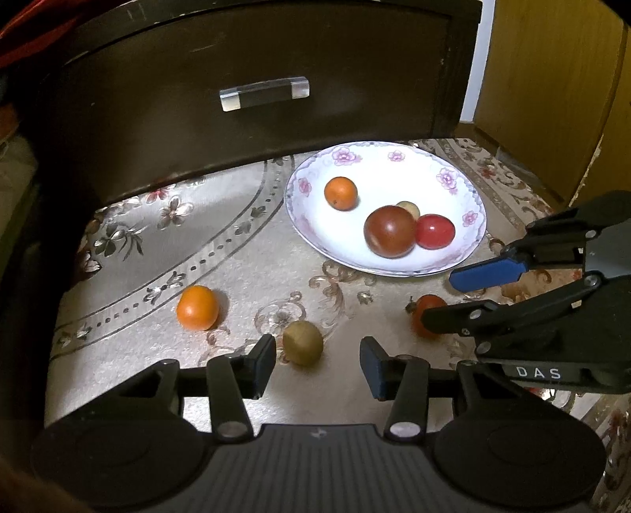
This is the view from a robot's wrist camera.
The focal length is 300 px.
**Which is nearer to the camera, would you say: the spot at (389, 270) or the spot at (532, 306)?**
The spot at (532, 306)

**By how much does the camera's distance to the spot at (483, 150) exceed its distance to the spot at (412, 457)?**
Approx. 30.7 cm

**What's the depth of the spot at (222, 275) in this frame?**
Approx. 23.6 cm

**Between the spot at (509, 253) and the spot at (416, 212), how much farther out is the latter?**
Approx. 9.0 cm

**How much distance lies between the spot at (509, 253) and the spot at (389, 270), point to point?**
Approx. 8.9 cm

